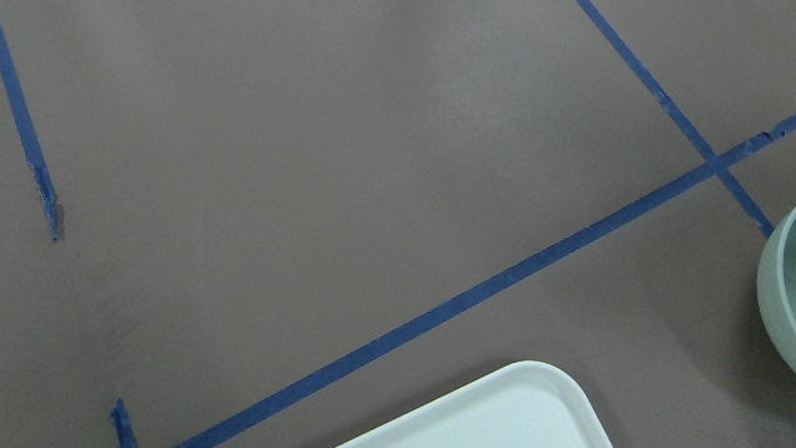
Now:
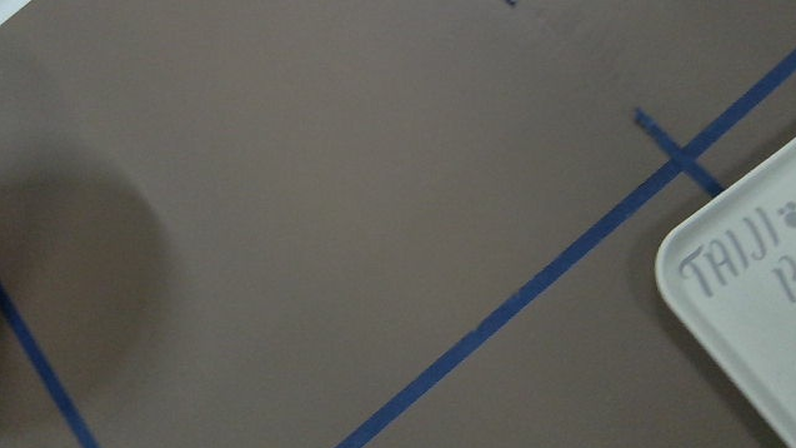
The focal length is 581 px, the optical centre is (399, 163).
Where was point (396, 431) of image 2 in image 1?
out of view
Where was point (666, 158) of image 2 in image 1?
out of view
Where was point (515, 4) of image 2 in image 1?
[58, 240]
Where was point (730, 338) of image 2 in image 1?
out of view
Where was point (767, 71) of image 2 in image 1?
[271, 396]
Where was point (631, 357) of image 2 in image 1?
out of view
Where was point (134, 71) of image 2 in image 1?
out of view
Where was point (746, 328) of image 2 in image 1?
out of view
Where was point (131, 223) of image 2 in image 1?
out of view
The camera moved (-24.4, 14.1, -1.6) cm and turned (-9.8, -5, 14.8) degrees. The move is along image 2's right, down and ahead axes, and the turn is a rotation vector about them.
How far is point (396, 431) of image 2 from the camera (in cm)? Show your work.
Match in image 1: out of view, so can't triangulate
Estimated depth ~ 34.5 cm
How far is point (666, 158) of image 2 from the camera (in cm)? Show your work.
Match in image 1: out of view, so can't triangulate
Estimated depth ~ 35.9 cm
